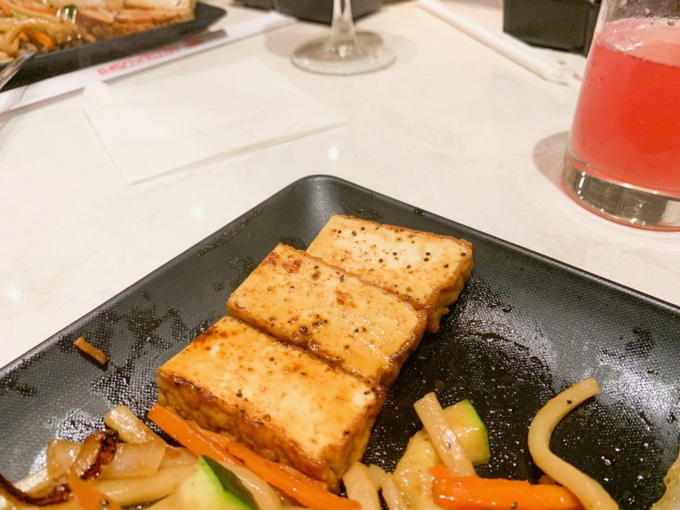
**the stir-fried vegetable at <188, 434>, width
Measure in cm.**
I'd put it at 0.7 centimetres.

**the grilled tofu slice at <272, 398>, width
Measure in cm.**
I'd put it at 3.4 centimetres.

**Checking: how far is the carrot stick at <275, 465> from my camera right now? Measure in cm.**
It's 23.3 centimetres away.

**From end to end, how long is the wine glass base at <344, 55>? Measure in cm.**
About 6.8 centimetres.

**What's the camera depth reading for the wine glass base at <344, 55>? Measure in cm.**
It's about 51.1 centimetres away.

